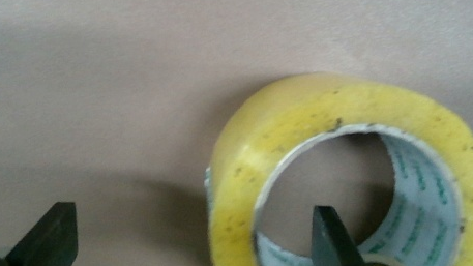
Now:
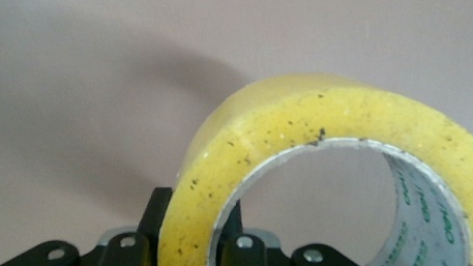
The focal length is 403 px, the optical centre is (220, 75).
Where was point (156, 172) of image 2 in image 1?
[137, 91]
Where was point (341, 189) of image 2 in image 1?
[416, 44]
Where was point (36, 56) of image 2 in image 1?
out of view
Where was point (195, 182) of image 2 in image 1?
moved
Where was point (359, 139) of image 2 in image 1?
moved
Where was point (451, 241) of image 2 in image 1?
moved
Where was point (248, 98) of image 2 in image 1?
moved
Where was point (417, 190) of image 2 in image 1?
moved
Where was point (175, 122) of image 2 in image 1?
[142, 11]
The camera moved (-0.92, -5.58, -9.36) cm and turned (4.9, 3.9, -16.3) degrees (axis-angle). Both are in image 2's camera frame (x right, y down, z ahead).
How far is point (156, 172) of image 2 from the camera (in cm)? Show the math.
In image 1: (137, 91)
Lens distortion: small
Corrected for the turn = (137, 91) rotated by (-4.9, -3.9, 16.3) degrees = (102, 97)
Parallax in y = 97 - 172 = -75 px
Pixels from centre = 97 - 75 = 22 px
Depth = (focal length * move down - pixels from centre * move ahead) / parallax = (403 * (-5.58) - 22 * (-9.36)) / (-75) = (-2248.74 - (-205.92)) / (-75) = -2042.82 / (-75) = 27.2 cm
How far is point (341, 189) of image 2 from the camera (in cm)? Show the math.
In image 1: (416, 44)
Lens distortion: small
Corrected for the turn = (416, 44) rotated by (-4.9, -3.9, 16.3) degrees = (380, 129)
Parallax in y = 129 - 189 = -60 px
Pixels from centre = 129 - 75 = 54 px
Depth = (focal length * move down - pixels from centre * move ahead) / parallax = (403 * (-5.58) - 54 * (-9.36)) / (-60) = (-2248.74 - (-505.44)) / (-60) = -1743.3 / (-60) = 29.1 cm
